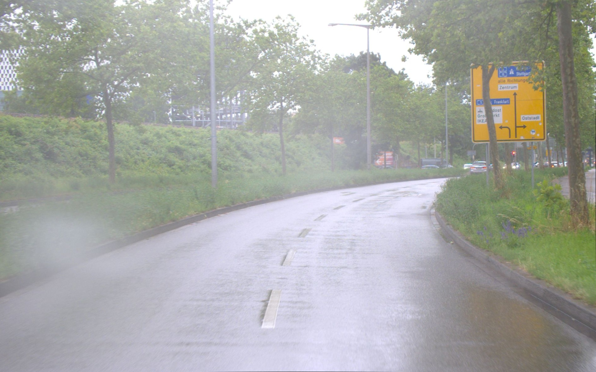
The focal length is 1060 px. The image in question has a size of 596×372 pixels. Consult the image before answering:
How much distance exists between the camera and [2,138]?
72.5m

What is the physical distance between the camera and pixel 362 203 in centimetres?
4229

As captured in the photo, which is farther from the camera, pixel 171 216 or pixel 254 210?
pixel 254 210

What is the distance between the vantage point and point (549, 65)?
135 feet

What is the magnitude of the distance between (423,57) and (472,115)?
2970 millimetres

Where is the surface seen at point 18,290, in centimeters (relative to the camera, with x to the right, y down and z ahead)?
(-314, 122, 1204)

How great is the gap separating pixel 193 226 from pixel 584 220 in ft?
30.0

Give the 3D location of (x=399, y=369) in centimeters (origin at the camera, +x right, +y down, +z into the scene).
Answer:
(77, 140, 798)

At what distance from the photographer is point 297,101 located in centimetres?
7760

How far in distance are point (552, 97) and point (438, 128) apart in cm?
452

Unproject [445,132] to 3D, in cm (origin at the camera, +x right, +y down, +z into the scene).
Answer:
(590, -195, 4199)

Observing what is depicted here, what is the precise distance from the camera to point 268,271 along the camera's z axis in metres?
14.8

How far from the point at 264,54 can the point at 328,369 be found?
58830 millimetres

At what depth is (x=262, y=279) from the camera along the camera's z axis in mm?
13955

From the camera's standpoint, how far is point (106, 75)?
50451 millimetres

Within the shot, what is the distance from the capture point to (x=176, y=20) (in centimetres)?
4818

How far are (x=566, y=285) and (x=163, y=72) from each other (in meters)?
44.8

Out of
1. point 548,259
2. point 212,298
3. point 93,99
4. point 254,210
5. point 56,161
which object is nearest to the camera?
point 212,298

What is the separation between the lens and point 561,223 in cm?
1869

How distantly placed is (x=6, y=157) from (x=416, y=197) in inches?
1471

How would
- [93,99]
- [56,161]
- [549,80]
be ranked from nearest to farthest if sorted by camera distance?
[549,80], [93,99], [56,161]

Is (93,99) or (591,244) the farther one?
(93,99)

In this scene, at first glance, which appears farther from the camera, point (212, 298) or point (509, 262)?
point (509, 262)
